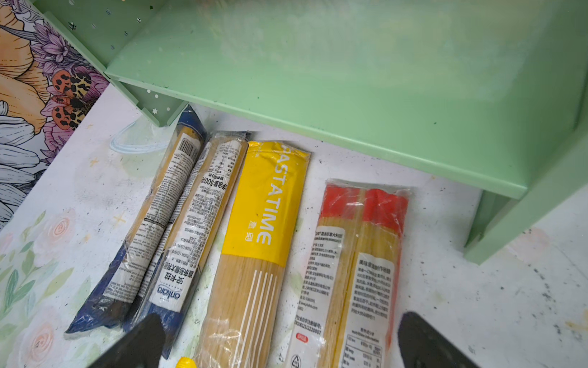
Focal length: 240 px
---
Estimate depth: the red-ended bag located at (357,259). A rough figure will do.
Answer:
About 22 centimetres
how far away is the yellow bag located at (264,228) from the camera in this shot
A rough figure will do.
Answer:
About 26 centimetres
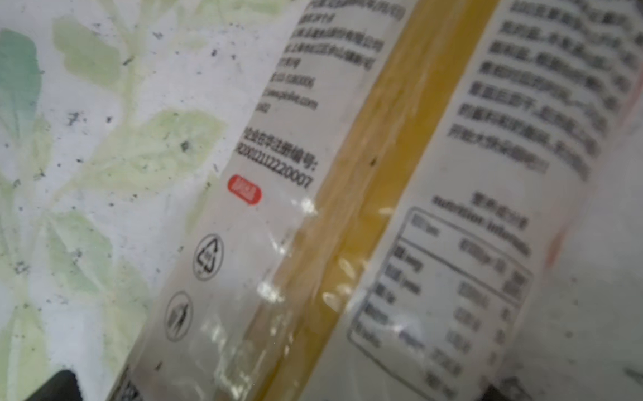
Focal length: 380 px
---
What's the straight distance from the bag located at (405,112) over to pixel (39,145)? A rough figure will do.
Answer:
About 14 centimetres
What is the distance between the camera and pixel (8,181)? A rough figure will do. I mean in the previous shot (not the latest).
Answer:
About 51 centimetres
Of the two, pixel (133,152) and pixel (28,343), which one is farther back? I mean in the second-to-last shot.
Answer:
Pixel (133,152)
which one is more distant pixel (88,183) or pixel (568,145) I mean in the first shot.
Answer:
Pixel (88,183)
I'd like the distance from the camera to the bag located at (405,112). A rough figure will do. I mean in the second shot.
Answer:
About 9 centimetres
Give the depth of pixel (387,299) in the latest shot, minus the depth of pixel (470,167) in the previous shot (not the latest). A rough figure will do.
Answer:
-5 centimetres
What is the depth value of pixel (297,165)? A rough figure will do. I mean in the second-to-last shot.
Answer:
About 30 centimetres
